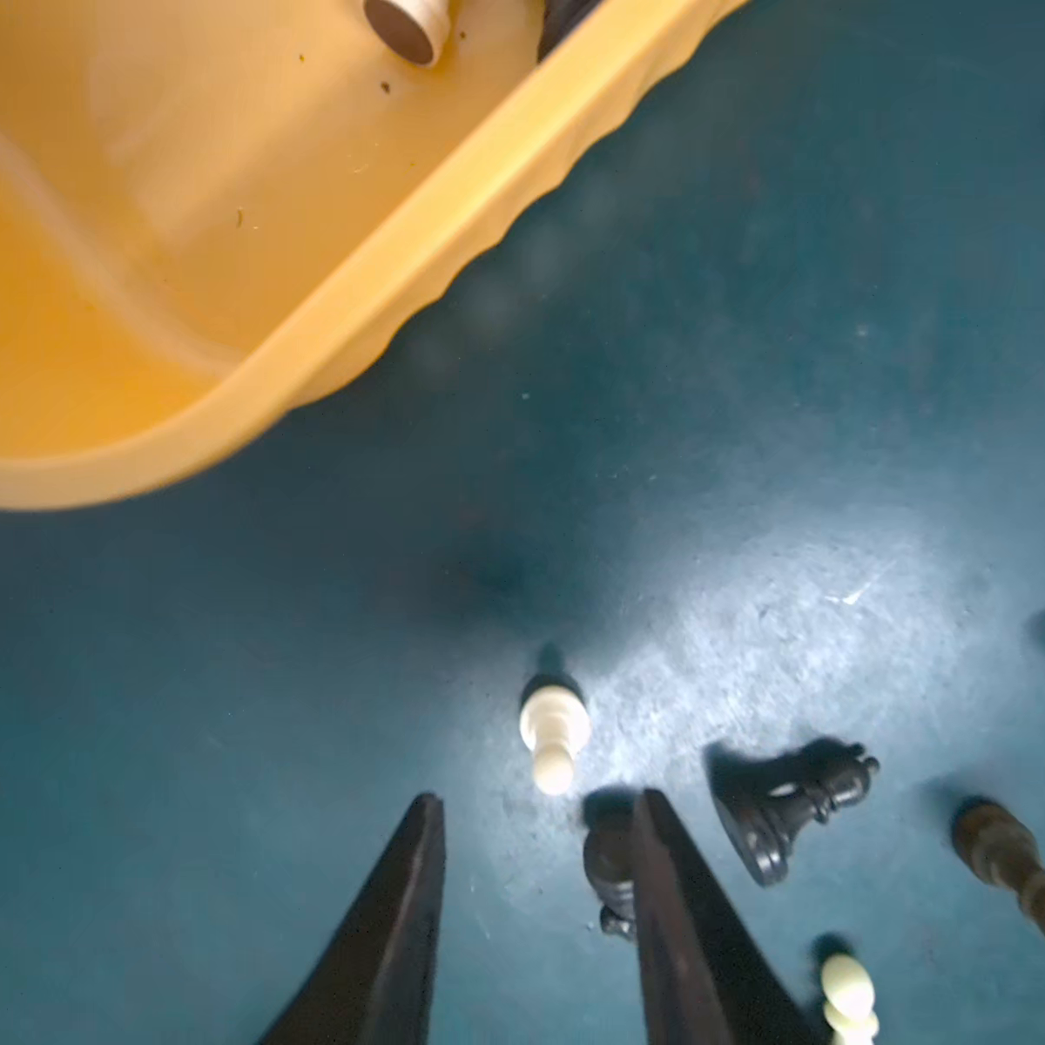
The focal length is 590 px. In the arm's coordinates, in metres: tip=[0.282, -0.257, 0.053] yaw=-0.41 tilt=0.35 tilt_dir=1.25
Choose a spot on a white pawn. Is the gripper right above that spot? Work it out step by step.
White pawn: at (551, 716)
Where the gripper would land: (540, 730)
Offset right in the image ≈ 0.002 m
Offset up in the image ≈ 0.002 m
Image right, in the arm's axes = (cos(yaw), sin(yaw)) = (cos(-0.41), sin(-0.41)) = (0.917, -0.399)
Image up, in the arm's axes = (-sin(yaw), cos(yaw)) = (0.399, 0.917)
Move = offset right × image right + offset up × image up = 0.002 × (0.917, -0.399) + 0.002 × (0.399, 0.917) = (0.003, 0.001) m
New position = tip + move = (0.282, -0.257) + (0.003, 0.001) = (0.285, -0.256) m
Length of the move = √(0.003² + 0.001²) = 0.003 m
Lined up (within 0.02 m)? 0.003 < 0.02, so yes
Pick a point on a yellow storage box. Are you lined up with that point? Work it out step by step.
Yellow storage box: at (75, 230)
Where the gripper would land: (540, 730)
Offset right in the image ≈ -0.098 m
Offset up in the image ≈ 0.102 m
Image right, in the arm's axes = (cos(yaw), sin(yaw)) = (cos(-0.41), sin(-0.41)) = (0.917, -0.399)
Image up, in the arm's axes = (-sin(yaw), cos(yaw)) = (0.399, 0.917)
Move = offset right × image right + offset up × image up = -0.098 × (0.917, -0.399) + 0.102 × (0.399, 0.917) = (-0.049, 0.133) m
New position = tip + move = (0.282, -0.257) + (-0.049, 0.133) = (0.233, -0.124) m
Length of the move = √((-0.049)² + 0.133²) = 0.142 m
Lined up (within 0.02 m)? 0.142 ≥ 0.02, so no
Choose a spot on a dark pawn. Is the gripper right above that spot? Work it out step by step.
Dark pawn: at (992, 839)
Where the gripper would land: (540, 730)
Offset right in the image ≈ 0.102 m
Offset up in the image ≈ -0.023 m
Image right, in the arm's axes = (cos(yaw), sin(yaw)) = (cos(-0.41), sin(-0.41)) = (0.917, -0.399)
Image up, in the arm's axes = (-sin(yaw), cos(yaw)) = (0.399, 0.917)
Move = offset right × image right + offset up × image up = 0.102 × (0.917, -0.399) + (-0.023) × (0.399, 0.917) = (0.084, -0.062) m
New position = tip + move = (0.282, -0.257) + (0.084, -0.062) = (0.366, -0.319) m
Length of the move = √(0.084² + (-0.062)²) = 0.104 m
Lined up (within 0.02 m)? 0.104 ≥ 0.02, so no
